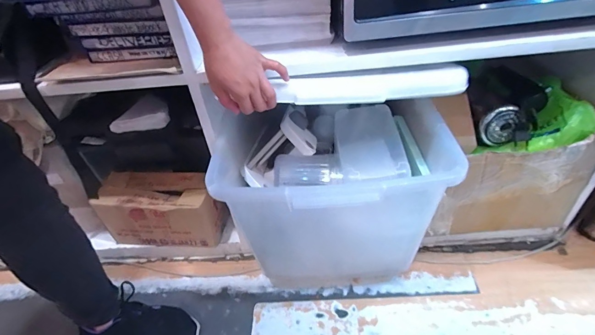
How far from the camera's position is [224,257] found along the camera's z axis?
0.789 metres

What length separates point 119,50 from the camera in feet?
1.754

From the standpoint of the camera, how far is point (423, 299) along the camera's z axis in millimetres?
667

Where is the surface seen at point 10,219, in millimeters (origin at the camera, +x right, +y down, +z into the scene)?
(-372, 67, 415)

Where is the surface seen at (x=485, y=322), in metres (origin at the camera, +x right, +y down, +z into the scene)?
(0.366, 0.301, 0.623)

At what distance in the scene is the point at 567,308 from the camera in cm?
62.6

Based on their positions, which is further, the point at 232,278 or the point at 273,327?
the point at 232,278

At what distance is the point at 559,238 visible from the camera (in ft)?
2.395

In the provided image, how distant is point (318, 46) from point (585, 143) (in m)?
0.457

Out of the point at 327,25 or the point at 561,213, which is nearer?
the point at 327,25

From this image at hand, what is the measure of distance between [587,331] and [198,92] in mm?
813

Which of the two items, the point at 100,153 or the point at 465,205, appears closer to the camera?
the point at 465,205

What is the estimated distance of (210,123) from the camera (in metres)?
0.549

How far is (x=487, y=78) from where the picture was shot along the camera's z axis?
71.1cm

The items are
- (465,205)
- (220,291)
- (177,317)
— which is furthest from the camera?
(220,291)

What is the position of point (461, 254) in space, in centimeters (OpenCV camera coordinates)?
(37.7, 20.1, 73.7)

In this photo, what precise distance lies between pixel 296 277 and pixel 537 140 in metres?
0.540

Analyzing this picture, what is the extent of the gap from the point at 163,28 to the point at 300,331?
0.604m

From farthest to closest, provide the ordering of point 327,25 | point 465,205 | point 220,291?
1. point 220,291
2. point 465,205
3. point 327,25

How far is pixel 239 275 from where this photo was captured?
74.7 centimetres

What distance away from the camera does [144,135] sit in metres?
0.712

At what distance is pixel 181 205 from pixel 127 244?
0.253 m

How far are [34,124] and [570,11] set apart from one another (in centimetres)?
95.9
